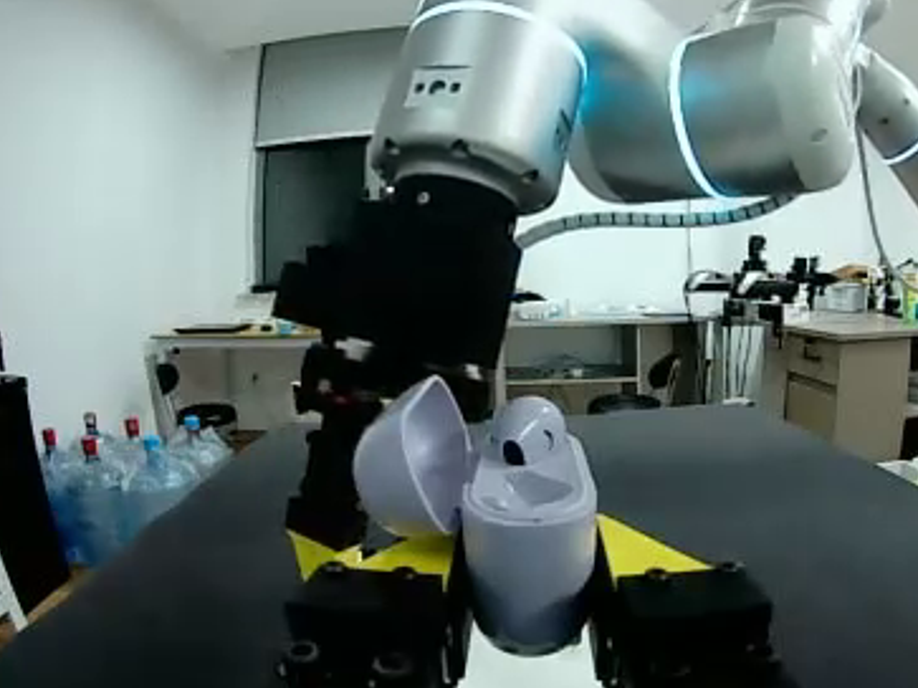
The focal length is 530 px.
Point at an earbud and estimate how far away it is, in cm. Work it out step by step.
Position in the image: (529, 428)
Edge pixels: (491, 431), (565, 431)
Span in the image = 565 - 491 = 74 px
True span ≈ 1.6 cm
Distance from the camera = focal length * true span / span in the image = 530 * 1.6 / 74 = 11.5 cm
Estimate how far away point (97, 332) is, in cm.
177.5
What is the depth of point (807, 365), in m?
1.83
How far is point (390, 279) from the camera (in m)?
0.22
